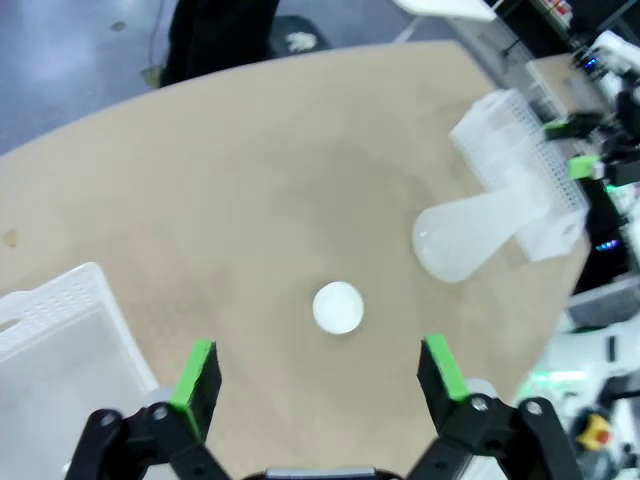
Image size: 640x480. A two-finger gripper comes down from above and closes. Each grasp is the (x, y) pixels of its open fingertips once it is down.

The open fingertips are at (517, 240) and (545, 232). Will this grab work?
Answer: No

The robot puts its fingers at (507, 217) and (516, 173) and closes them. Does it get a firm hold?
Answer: Yes

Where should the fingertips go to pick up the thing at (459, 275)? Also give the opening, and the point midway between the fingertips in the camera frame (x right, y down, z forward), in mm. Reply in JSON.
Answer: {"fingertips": [[506, 177], [528, 232]], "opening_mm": 65, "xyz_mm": [216, -46, 351]}

